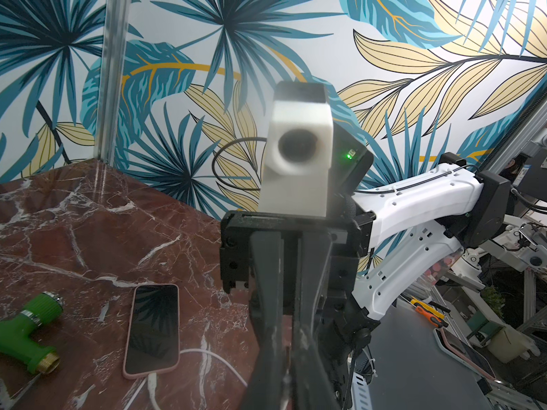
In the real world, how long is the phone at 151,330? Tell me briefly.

Lengthwise, the phone at 151,330 comes in at around 14.5 cm.

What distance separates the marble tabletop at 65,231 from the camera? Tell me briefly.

From the viewpoint of this photo, the marble tabletop at 65,231 is 45.5 cm away.

